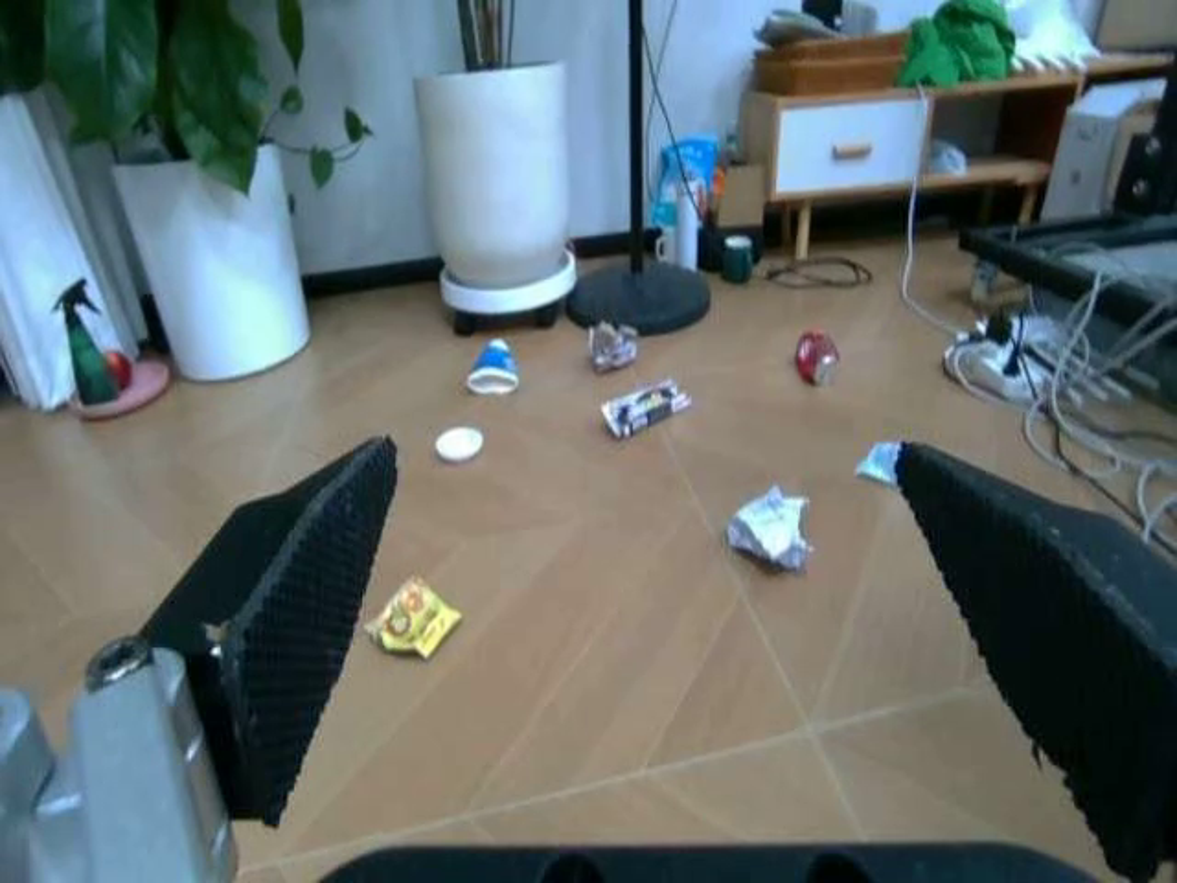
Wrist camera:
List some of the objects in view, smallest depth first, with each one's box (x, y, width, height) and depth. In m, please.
- yellow snack wrapper: [364, 576, 98, 83]; 0.844 m
- silver candy wrapper: [726, 486, 87, 84]; 0.882 m
- white round lid: [436, 427, 48, 37]; 1.179 m
- silver candy wrapper: [601, 379, 90, 61]; 1.205 m
- crushed red can: [796, 331, 43, 55]; 1.287 m
- blue and white cup: [467, 338, 52, 58]; 1.370 m
- green spray bottle: [53, 280, 67, 125]; 1.381 m
- silver candy wrapper: [588, 322, 50, 51]; 1.403 m
- white plant pot: [114, 145, 195, 236]; 1.418 m
- white plant pot: [416, 63, 154, 226]; 1.432 m
- black lamp base: [566, 263, 144, 74]; 1.626 m
- wooden cabinet: [741, 55, 430, 203]; 1.781 m
- green cloth: [897, 0, 118, 88]; 1.794 m

